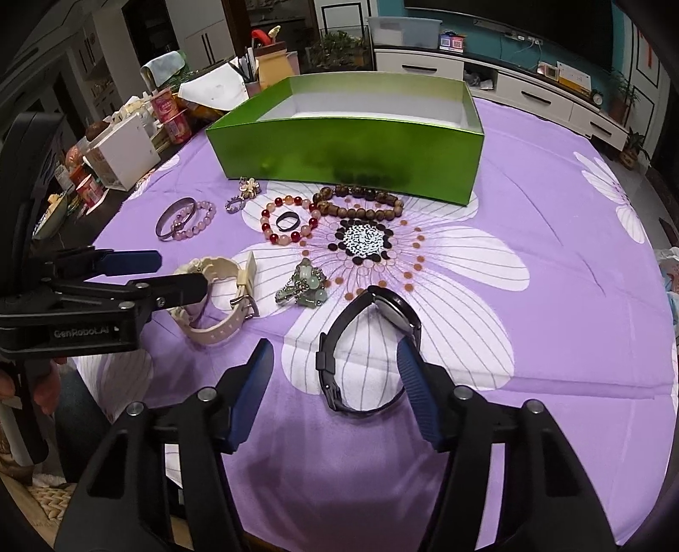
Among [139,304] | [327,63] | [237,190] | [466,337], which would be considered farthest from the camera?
[327,63]

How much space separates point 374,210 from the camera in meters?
0.223

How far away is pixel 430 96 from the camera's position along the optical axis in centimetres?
29.2

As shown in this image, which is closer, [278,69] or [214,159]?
[214,159]

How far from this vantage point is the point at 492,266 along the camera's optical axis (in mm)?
175

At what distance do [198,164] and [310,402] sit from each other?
366 millimetres

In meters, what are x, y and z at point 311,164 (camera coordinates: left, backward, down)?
(0.024, -0.234, -0.107)

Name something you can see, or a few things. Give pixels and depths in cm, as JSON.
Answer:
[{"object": "black watch", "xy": [369, 352], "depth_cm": 15.3}]

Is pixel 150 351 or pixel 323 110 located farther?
pixel 323 110

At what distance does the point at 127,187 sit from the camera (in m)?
0.352

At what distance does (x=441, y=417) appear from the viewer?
2.49 inches

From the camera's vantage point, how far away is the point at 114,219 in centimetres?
30.1

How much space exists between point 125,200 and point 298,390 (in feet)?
1.452

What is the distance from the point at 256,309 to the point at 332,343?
0.064 metres

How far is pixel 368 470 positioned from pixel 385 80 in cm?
43.1

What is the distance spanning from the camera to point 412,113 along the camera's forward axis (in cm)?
32.5

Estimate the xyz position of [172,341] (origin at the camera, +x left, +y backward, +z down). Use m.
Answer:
(0.130, -0.173, 0.052)

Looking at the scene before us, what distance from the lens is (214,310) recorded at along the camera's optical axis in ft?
0.604
